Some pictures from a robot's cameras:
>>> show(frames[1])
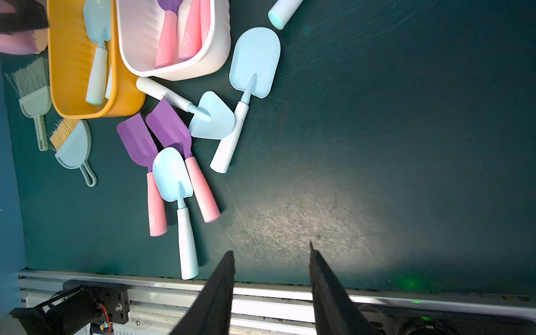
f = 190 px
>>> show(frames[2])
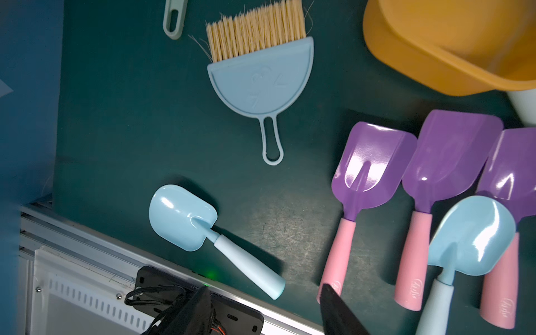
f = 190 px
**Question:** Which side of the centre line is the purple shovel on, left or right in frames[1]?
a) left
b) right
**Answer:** a

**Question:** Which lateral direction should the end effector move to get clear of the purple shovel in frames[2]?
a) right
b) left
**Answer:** b

